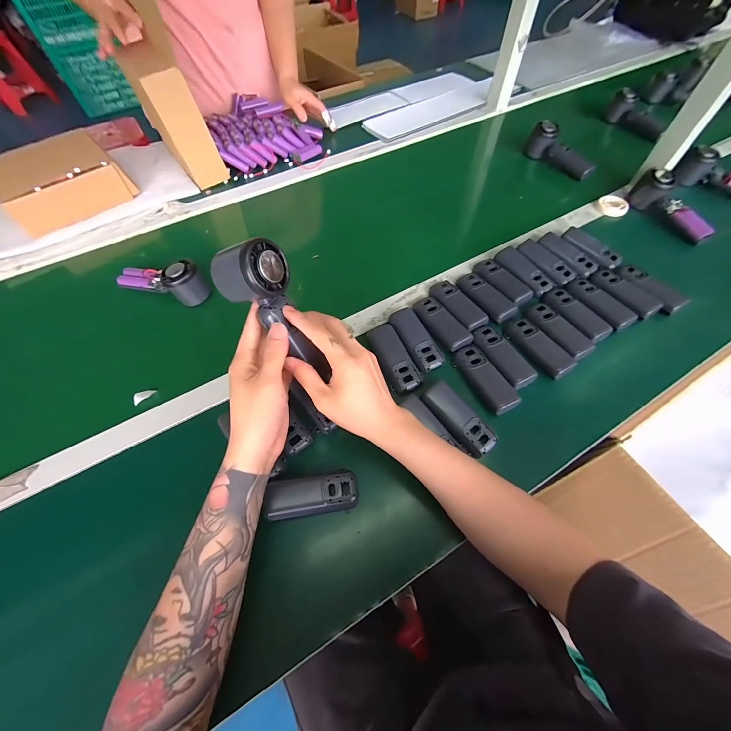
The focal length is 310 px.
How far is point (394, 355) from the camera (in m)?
0.44
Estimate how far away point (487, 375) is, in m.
0.42
